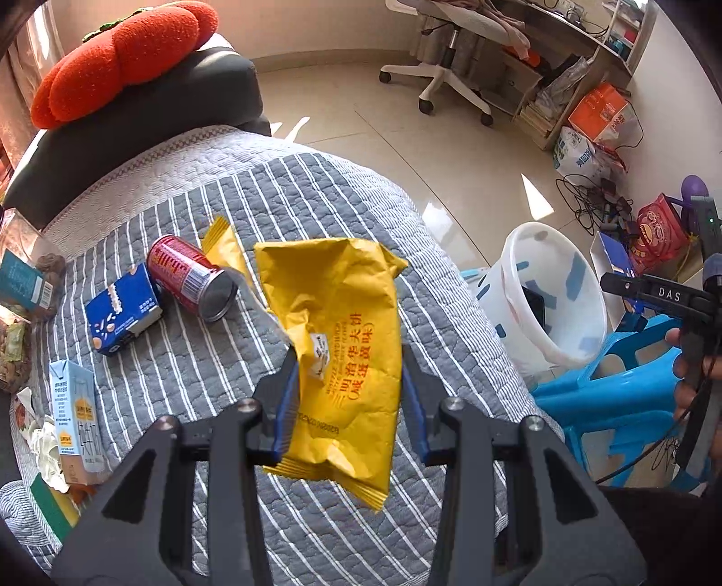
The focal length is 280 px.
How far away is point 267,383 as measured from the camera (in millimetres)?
89

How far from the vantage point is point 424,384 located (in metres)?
0.089

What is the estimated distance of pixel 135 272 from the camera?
8.67 inches

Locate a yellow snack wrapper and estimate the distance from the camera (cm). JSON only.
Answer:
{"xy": [343, 343], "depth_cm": 11.0}

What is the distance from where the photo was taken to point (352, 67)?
1.147 metres

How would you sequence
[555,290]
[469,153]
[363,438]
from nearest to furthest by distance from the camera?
[363,438]
[555,290]
[469,153]

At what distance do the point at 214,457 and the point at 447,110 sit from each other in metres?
1.357

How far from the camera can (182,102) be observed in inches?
11.89

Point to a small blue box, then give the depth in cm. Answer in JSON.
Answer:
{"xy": [121, 308], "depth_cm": 20.2}

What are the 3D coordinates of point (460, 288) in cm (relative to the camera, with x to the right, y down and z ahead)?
(11.8, 0.5, 27.5)

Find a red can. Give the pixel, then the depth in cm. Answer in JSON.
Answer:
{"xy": [189, 277], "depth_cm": 20.0}

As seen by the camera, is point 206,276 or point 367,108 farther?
point 367,108

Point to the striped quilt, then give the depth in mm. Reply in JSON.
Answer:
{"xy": [316, 217], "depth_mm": 296}

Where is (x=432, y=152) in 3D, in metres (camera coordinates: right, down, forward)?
(0.281, -0.439, 0.828)

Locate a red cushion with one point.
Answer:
(121, 49)

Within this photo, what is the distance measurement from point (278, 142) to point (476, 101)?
1.108 m

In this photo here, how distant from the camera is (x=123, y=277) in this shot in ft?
0.708

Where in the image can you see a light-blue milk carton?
(75,415)

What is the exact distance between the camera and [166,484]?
0.139 feet

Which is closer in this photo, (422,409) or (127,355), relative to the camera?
(422,409)

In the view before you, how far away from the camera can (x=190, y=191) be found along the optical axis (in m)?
0.288

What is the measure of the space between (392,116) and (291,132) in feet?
1.313

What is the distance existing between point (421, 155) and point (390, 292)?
84.8 centimetres
